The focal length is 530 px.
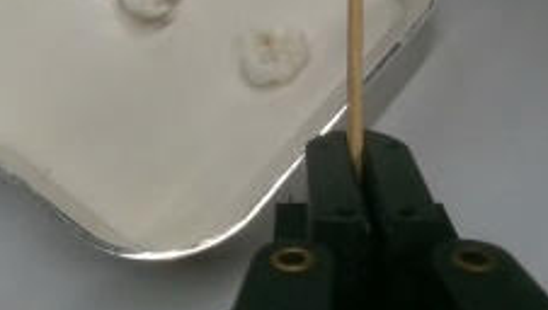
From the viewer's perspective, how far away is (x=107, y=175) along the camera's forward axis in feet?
0.51

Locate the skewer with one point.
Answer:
(355, 1)

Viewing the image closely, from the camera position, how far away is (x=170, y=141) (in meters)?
0.16

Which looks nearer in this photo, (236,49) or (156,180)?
(156,180)

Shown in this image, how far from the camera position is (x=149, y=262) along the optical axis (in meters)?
0.14

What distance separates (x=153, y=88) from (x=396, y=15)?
0.299 feet

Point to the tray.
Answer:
(90,119)

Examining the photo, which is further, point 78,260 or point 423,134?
point 423,134

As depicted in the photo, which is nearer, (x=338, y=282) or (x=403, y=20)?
(x=338, y=282)

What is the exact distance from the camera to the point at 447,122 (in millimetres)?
170

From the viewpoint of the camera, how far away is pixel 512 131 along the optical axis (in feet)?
0.55

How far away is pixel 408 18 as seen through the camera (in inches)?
7.36

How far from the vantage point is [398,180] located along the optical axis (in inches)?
3.41

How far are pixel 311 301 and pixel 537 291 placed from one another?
28 millimetres

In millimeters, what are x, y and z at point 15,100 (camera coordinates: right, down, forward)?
(-82, -17, 170)

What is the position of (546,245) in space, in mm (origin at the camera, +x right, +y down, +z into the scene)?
(78, 26, 147)

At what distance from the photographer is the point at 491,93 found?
0.579ft

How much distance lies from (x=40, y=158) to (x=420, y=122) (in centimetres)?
11.8

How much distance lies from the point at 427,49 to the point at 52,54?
0.428 feet
